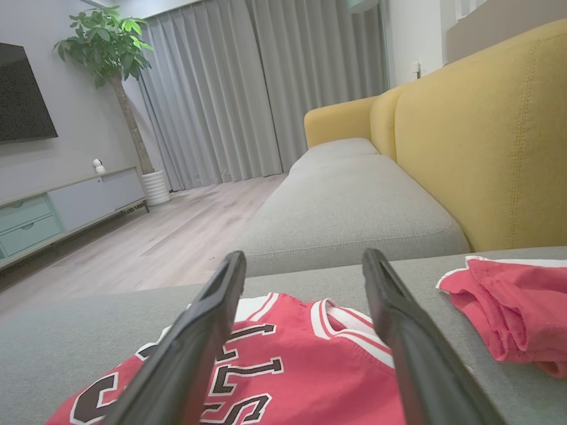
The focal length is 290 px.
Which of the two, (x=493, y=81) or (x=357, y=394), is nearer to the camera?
(x=357, y=394)

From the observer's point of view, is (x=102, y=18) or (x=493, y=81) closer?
(x=493, y=81)

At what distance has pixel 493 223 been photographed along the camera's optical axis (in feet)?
1.720

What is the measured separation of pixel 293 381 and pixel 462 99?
675 millimetres

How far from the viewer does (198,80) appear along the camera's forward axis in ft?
12.341

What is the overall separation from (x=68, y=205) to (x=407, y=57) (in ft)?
9.394

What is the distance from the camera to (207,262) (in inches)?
60.55

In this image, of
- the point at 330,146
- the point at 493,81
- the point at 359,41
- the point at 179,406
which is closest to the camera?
the point at 179,406

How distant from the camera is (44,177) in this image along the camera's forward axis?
2517mm

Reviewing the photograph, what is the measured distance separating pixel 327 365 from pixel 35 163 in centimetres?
309.5

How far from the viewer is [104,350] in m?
0.348

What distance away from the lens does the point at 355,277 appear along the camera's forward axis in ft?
1.317

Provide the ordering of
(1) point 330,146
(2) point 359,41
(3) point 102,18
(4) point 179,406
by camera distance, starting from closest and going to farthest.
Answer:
(4) point 179,406, (1) point 330,146, (3) point 102,18, (2) point 359,41

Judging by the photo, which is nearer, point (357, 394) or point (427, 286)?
point (357, 394)

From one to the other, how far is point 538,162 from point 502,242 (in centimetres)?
15.5

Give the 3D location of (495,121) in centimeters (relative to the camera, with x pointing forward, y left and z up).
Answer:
(49.0, -36.8, 15.8)

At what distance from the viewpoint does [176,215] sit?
9.052 ft

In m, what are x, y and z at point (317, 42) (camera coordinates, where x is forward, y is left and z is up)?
(3.423, -0.389, 1.924)

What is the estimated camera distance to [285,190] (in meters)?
1.104

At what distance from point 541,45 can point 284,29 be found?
3.540 metres

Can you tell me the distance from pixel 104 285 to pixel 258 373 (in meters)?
1.635

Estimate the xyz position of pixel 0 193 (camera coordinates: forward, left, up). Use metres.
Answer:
(2.169, 2.060, 0.135)

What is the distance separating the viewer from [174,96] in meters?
3.868
